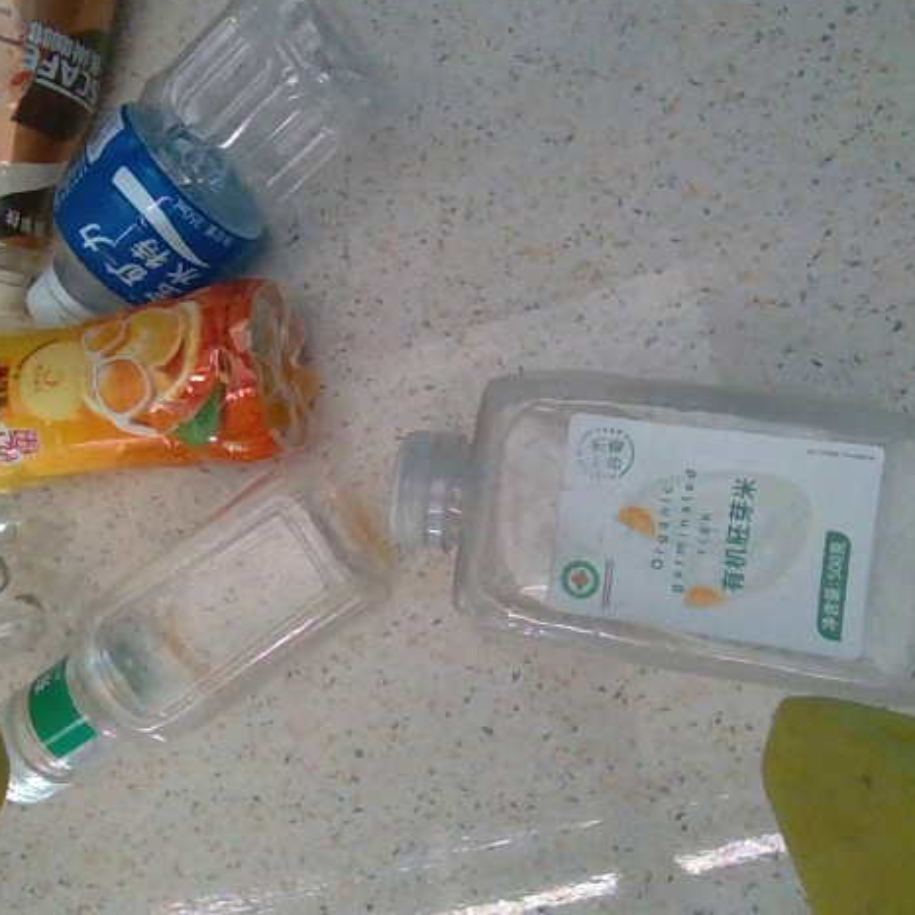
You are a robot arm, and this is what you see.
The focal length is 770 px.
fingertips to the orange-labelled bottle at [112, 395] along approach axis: 17.0 cm
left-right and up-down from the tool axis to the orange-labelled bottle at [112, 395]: left: 8.8 cm, down: 2.5 cm
